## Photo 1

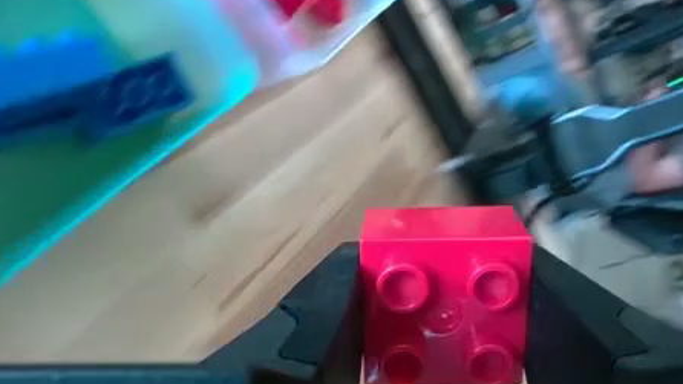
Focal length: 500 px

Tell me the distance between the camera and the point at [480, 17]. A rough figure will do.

2490 mm

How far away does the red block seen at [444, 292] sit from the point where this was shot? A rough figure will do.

89 mm

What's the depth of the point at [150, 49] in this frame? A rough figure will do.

311 mm

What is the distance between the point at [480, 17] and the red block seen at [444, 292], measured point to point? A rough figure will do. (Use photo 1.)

2665 mm

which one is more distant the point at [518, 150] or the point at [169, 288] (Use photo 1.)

the point at [518, 150]

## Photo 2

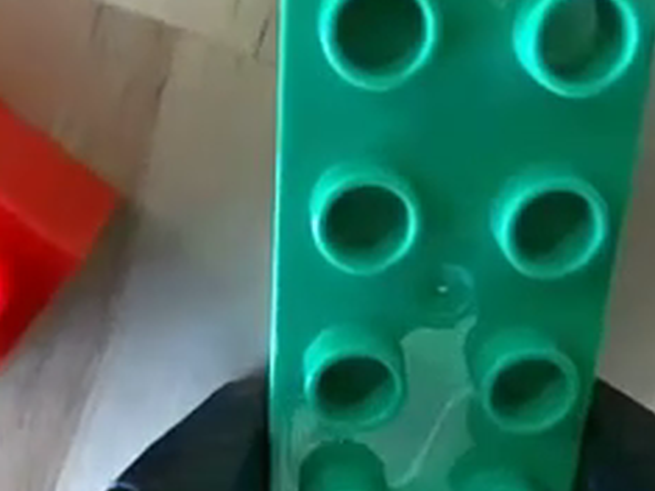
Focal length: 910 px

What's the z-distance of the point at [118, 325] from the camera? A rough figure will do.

104 mm

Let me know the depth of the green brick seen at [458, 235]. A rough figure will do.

79 mm

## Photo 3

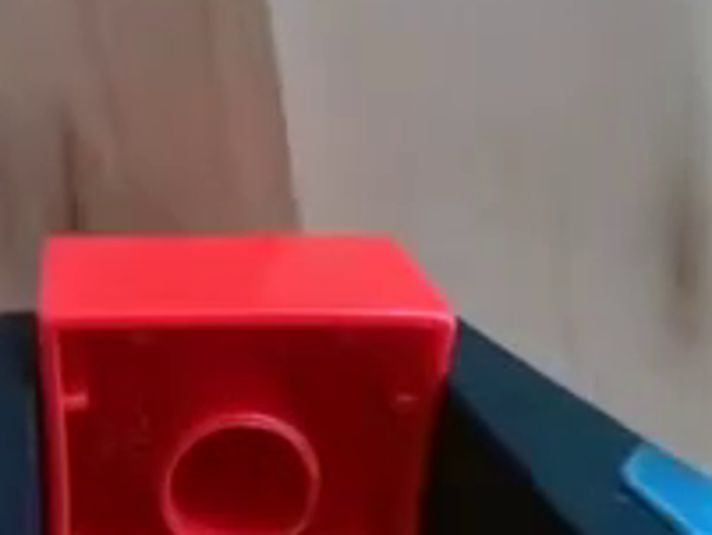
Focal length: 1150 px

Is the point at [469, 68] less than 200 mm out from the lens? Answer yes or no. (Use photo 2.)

yes

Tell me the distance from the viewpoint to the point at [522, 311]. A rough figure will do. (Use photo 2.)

81 mm

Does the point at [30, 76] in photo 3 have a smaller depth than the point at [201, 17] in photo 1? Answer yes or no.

yes

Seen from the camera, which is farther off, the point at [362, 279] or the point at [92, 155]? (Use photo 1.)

the point at [92, 155]

